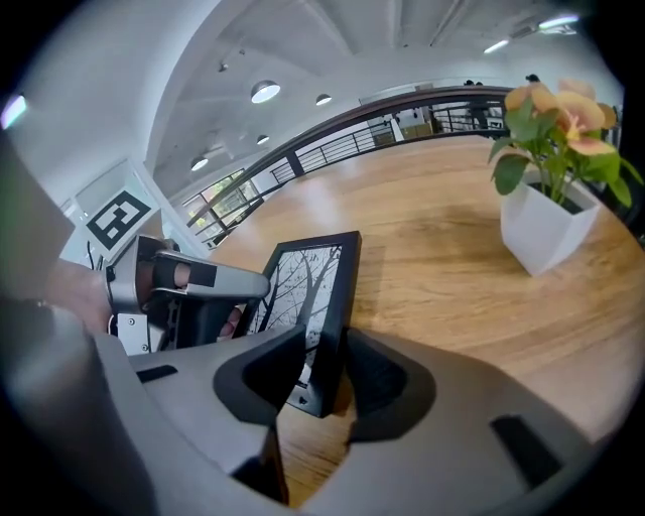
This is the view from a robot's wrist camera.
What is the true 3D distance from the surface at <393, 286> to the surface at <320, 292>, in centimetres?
about 6.3cm
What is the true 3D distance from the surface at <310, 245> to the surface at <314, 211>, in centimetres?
about 18.7cm
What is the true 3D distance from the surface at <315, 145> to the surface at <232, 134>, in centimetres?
about 292.8cm
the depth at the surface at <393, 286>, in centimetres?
about 12.4cm
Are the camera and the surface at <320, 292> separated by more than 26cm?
no
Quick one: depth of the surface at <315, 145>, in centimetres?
about 498.1cm
